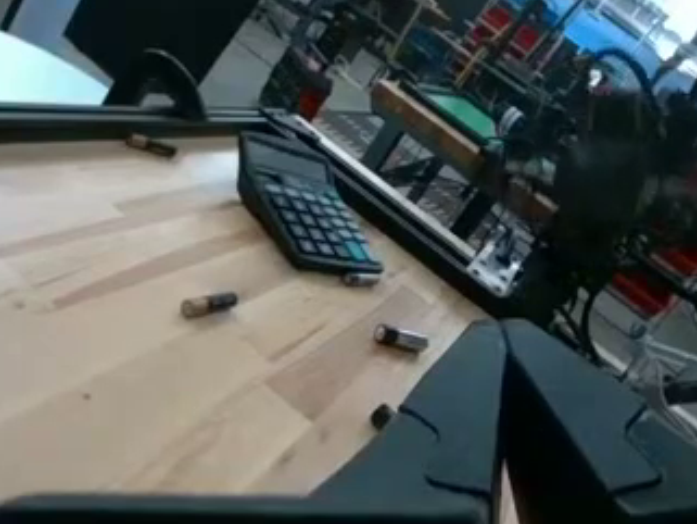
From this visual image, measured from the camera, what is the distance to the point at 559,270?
742 mm

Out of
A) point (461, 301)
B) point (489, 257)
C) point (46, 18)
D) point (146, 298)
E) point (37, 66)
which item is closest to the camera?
point (146, 298)

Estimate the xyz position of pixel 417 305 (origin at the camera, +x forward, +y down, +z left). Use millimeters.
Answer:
(674, 41, -68)

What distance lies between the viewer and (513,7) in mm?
4595

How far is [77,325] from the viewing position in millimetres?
390

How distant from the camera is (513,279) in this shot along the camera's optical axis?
84.3 centimetres

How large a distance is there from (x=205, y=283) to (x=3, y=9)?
3.49 m

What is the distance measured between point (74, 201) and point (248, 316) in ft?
0.45

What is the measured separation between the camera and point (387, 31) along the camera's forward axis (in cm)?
477.2

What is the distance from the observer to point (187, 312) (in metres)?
0.45

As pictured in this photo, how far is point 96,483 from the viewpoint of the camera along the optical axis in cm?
31.2

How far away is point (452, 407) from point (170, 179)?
1.814ft

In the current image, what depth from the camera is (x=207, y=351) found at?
0.43 meters

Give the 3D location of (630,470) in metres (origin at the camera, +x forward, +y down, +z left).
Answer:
(0.060, 0.018, -0.025)

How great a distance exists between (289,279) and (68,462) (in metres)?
0.27

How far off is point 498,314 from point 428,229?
0.15 meters

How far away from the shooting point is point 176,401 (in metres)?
0.38

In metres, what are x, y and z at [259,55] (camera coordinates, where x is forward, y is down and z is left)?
(4.901, -1.423, 0.598)

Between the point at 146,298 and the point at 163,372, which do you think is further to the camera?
the point at 146,298

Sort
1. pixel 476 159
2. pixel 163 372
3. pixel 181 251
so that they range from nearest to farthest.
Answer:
pixel 163 372 → pixel 181 251 → pixel 476 159

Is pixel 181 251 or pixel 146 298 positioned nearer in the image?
pixel 146 298

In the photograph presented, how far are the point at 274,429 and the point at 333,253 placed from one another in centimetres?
24.2

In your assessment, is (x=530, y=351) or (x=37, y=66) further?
(x=37, y=66)
